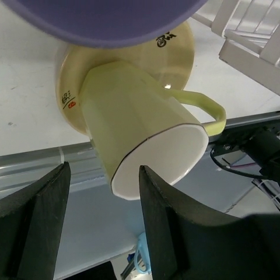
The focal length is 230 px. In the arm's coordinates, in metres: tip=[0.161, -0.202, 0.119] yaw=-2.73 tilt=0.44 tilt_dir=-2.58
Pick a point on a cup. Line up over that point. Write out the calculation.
Cup: at (142, 128)
Where the gripper would land: (61, 88)
Offset right in the image ≈ 0.031 m
Offset up in the image ≈ 0.018 m, after correcting for the viewing angle (in raw pixels, the point is below the landing spot)
Image right, in the arm's axes = (cos(yaw), sin(yaw)) = (cos(-2.73), sin(-2.73)) = (-0.916, -0.400)
Image up, in the arm's axes = (-sin(yaw), cos(yaw)) = (0.400, -0.916)
Move = offset right * image right + offset up * image up = 0.031 * (-0.916, -0.400) + 0.018 * (0.400, -0.916) = (-0.021, -0.029) m
Goal = tip + move = (0.161, -0.202) + (-0.021, -0.029) = (0.140, -0.231) m
Length of the move = sqrt((-0.021)^2 + (-0.029)^2) = 0.036 m
Lined up already (within 0.02 m)? 0.036 >= 0.02, so no
